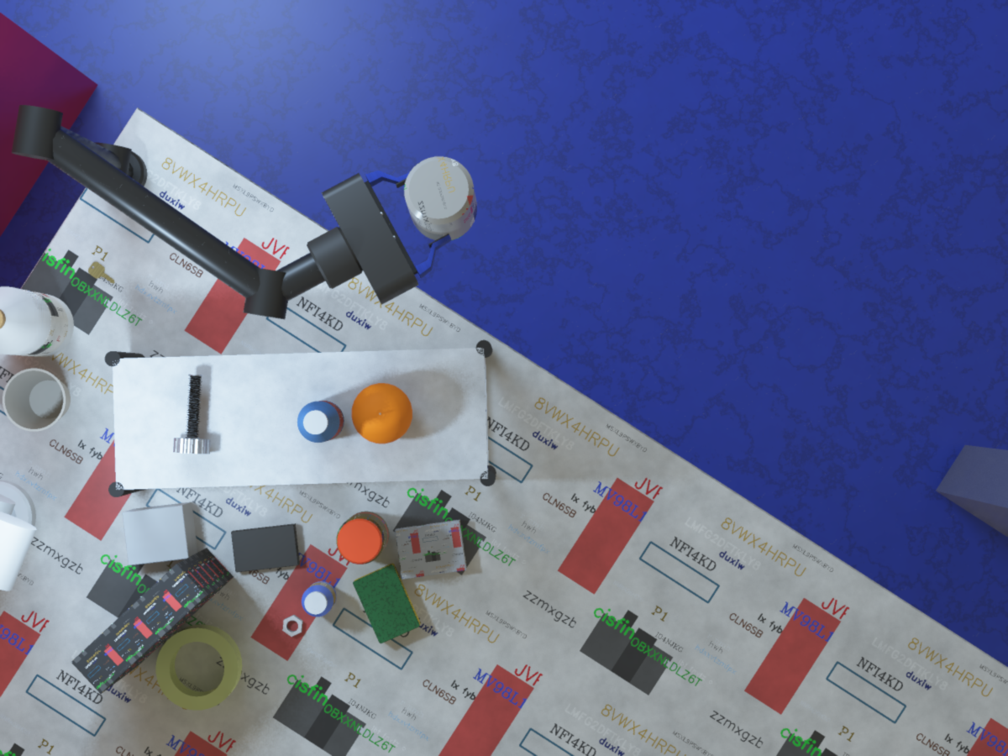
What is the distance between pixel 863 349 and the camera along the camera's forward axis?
3.976 m

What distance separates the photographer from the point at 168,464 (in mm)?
2911

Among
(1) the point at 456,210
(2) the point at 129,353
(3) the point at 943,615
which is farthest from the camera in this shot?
(3) the point at 943,615

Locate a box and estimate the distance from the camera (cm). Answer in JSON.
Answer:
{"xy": [160, 533], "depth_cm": 302.5}

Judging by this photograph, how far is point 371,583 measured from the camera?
3.085 meters

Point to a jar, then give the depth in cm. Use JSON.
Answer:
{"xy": [441, 197], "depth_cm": 268.8}

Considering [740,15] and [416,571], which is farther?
[740,15]

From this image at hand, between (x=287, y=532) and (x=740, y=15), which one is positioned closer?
(x=287, y=532)

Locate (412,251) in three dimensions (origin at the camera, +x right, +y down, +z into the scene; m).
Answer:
(-0.163, -0.227, 3.977)

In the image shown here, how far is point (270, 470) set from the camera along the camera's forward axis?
2910mm

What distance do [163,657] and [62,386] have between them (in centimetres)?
39.9

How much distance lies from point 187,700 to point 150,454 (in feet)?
1.254

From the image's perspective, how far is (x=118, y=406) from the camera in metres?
2.911

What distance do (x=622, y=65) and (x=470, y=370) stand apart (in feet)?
4.029

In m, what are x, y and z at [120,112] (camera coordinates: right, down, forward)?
(-0.688, -0.475, 3.979)

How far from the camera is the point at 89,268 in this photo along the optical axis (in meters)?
3.116

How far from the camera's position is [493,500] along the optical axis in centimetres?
311.7

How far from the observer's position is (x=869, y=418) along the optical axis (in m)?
3.975

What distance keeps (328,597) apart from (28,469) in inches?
18.44
